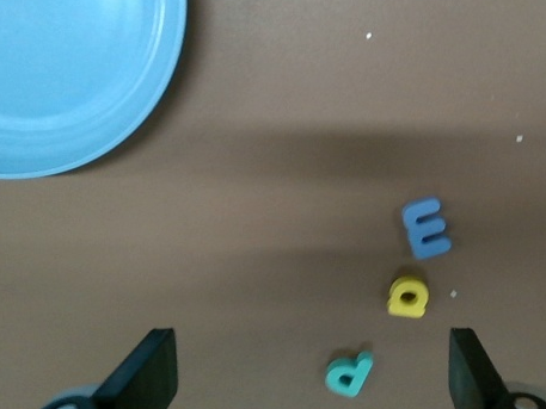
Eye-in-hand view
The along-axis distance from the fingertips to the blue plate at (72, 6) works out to 0.093m.
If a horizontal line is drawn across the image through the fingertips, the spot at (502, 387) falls below it.
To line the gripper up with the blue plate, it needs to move 0.134m left.
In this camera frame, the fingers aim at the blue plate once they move up.
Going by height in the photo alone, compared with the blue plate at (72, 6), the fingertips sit lower.
